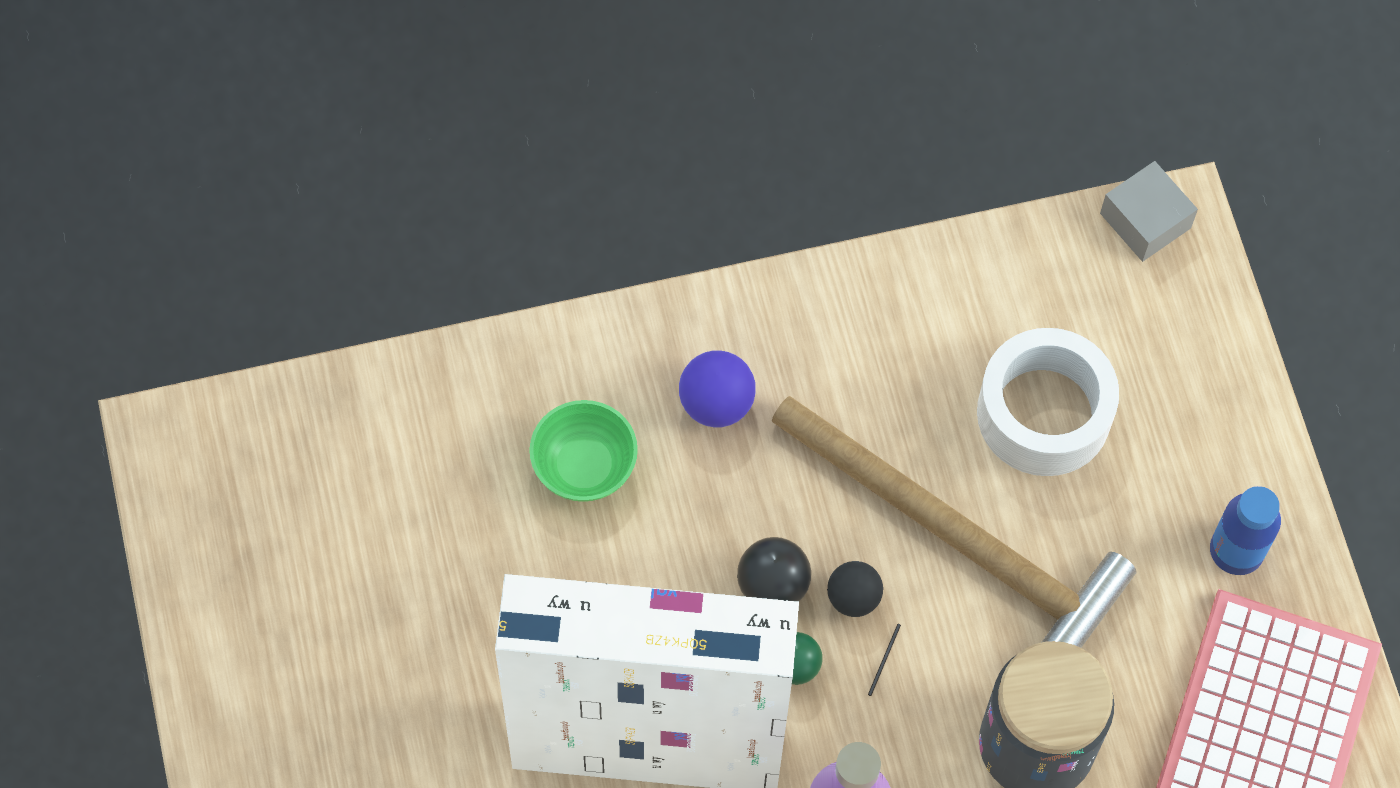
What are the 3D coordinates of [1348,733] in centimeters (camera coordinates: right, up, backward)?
(48.9, -25.6, -232.7)

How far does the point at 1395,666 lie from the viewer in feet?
10.774

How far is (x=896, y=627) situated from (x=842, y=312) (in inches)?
10.59

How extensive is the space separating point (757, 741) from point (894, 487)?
0.282 metres

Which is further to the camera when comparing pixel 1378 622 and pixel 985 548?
pixel 1378 622

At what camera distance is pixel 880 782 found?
2.150m

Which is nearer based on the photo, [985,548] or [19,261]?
[985,548]

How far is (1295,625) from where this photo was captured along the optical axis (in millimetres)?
2357

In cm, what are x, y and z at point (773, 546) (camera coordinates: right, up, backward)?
(5.6, -11.5, -233.7)

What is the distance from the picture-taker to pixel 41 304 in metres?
3.427

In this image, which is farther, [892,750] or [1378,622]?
[1378,622]

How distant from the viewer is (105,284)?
3438 mm

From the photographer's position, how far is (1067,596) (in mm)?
2355

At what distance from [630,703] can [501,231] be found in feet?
4.586

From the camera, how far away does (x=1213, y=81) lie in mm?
3560

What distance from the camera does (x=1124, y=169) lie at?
351.3cm

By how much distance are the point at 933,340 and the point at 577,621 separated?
518mm

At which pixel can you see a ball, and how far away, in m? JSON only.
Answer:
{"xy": [855, 589], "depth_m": 2.337}
